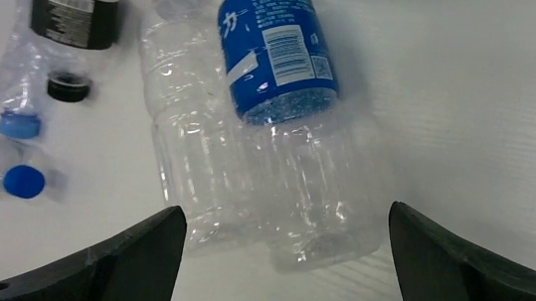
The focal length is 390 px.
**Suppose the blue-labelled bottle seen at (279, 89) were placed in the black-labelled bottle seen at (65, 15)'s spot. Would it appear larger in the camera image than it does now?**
no

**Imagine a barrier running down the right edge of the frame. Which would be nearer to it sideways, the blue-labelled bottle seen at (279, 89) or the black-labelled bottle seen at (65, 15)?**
the blue-labelled bottle

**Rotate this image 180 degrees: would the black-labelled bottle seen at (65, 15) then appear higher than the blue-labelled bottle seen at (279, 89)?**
no

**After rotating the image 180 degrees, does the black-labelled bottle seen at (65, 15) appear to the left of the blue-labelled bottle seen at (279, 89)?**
no

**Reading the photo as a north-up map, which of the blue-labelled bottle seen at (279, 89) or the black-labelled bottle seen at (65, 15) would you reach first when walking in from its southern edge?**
the blue-labelled bottle

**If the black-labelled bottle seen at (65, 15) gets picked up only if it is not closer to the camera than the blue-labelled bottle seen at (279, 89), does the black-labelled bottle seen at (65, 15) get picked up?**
yes

